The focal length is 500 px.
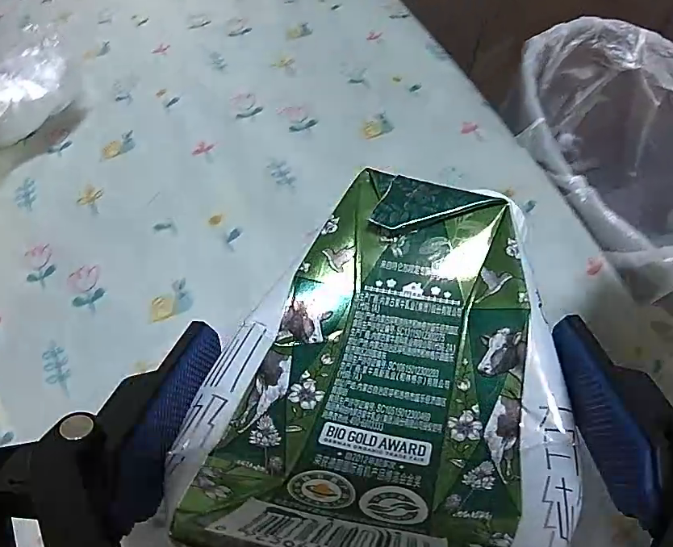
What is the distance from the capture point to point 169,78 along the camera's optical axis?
0.263 metres

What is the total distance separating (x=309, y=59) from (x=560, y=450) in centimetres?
25.4

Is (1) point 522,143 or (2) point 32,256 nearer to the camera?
(2) point 32,256

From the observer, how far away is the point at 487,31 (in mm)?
612

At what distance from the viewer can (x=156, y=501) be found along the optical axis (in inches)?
3.37

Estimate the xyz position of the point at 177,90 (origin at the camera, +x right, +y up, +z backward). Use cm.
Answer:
(-9.2, 10.0, -25.7)

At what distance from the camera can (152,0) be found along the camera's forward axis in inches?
12.10

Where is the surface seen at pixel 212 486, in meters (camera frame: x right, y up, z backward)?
(-0.024, -0.041, -0.088)

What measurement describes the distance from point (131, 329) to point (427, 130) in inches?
6.81

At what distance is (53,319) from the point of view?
0.190 meters

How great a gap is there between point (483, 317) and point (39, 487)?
0.322 feet

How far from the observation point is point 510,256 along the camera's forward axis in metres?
0.117

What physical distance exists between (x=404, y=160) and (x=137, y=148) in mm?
137

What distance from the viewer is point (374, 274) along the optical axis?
4.83 inches

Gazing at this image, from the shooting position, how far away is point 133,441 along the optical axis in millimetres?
81

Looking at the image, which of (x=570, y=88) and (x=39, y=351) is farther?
(x=570, y=88)

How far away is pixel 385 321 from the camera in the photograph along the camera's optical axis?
116mm

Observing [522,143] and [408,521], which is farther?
[522,143]

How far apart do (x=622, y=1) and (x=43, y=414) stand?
0.925m

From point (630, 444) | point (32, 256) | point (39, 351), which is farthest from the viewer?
point (32, 256)

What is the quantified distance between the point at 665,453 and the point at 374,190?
97 mm

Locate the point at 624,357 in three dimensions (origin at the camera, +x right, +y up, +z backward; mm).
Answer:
(121, -40, -186)

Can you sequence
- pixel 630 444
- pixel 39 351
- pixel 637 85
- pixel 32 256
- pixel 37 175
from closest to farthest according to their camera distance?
pixel 630 444
pixel 39 351
pixel 32 256
pixel 37 175
pixel 637 85
